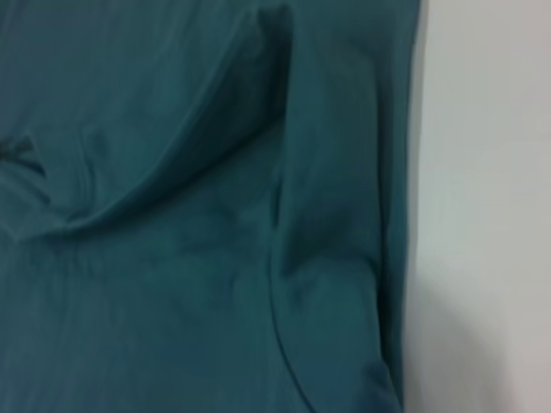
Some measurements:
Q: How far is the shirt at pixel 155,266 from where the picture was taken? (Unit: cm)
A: roughly 30.5 centimetres
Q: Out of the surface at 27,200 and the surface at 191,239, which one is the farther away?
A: the surface at 27,200
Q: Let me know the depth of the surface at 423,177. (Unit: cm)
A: roughly 26.3 centimetres
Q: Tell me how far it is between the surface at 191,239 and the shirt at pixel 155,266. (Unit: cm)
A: roughly 2.5 centimetres
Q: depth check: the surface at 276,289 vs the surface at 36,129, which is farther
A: the surface at 36,129
